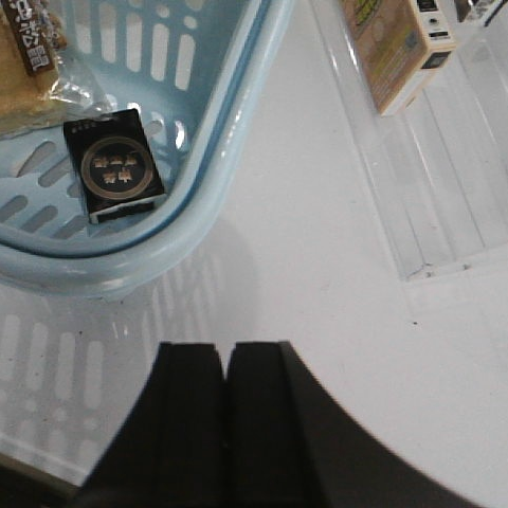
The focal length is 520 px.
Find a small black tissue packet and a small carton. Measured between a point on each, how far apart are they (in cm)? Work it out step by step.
Small black tissue packet: pixel (114, 166), depth ≈ 36.6 cm
Small carton: pixel (399, 48), depth ≈ 40.2 cm
Gap in the image plane ≈ 23.2 cm
Depth gap = 40.2 - 36.6 = 3.6 cm
Distance = √(gap in the image plane² + depth gap²) = √(23.2² + 3.6²) = 23.5 cm
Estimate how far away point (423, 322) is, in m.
0.40
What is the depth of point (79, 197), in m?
0.38
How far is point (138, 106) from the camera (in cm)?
41.3
